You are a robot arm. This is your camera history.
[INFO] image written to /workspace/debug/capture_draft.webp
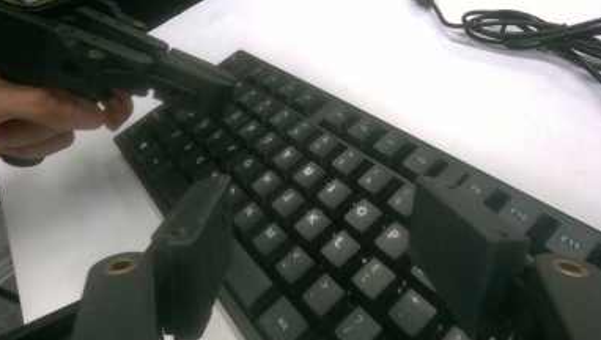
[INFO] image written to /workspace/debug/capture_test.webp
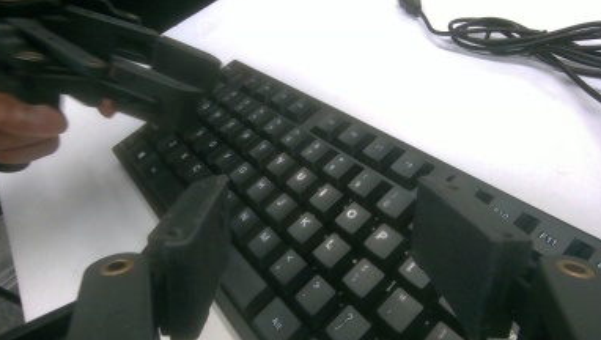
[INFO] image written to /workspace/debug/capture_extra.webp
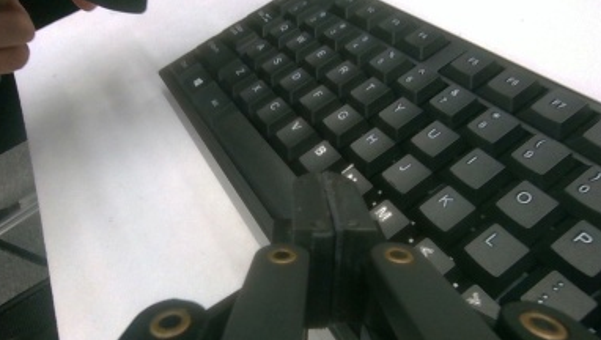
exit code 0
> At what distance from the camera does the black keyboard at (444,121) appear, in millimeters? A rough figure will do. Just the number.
138
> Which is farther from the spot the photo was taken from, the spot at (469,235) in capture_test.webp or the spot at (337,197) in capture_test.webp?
spot at (337,197) in capture_test.webp
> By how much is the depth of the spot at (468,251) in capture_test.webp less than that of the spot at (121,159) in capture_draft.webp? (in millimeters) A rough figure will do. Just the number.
184
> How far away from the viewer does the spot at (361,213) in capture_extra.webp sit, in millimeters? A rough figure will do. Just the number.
79
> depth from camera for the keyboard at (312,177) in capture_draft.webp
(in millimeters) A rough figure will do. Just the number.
178
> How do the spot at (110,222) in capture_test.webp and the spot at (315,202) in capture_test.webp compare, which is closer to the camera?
spot at (315,202) in capture_test.webp
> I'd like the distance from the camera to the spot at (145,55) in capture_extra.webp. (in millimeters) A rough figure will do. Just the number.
253
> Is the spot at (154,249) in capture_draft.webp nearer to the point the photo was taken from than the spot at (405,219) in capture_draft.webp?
yes
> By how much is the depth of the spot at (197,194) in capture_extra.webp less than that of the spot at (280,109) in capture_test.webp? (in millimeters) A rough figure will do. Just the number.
67
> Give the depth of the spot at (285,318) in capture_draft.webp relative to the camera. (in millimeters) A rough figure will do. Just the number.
136
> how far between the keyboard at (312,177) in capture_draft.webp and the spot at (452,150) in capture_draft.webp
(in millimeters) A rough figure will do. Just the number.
83
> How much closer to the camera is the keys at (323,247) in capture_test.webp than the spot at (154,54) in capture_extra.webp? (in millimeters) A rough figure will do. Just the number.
95
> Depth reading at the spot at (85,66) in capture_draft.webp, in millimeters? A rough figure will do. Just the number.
155
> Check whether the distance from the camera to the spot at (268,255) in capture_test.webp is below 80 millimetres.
no
